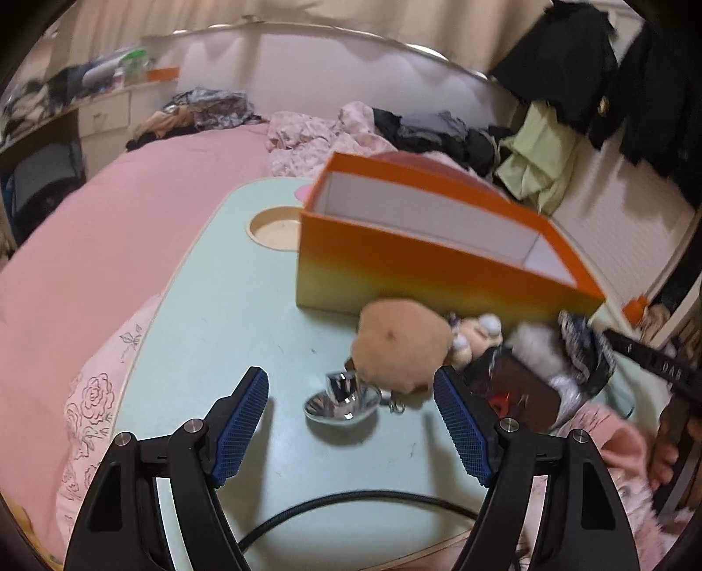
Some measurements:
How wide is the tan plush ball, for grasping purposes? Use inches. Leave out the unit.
1.9
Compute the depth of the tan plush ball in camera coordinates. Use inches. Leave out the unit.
5.2
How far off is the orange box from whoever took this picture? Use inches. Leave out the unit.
5.5
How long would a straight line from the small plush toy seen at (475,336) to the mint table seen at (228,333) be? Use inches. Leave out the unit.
5.8
